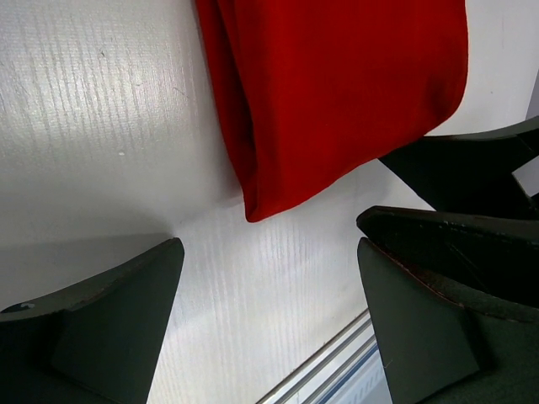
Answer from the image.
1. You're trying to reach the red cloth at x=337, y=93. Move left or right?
With the gripper as reference, the red cloth sits to the right.
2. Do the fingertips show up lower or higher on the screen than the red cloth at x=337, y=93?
In the photo, the fingertips appear lower than the red cloth at x=337, y=93.
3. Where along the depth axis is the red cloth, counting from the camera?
The scene depth at the red cloth is 5.7 inches.
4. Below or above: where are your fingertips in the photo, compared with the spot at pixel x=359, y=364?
The fingertips appear above the spot at pixel x=359, y=364 in the photo.
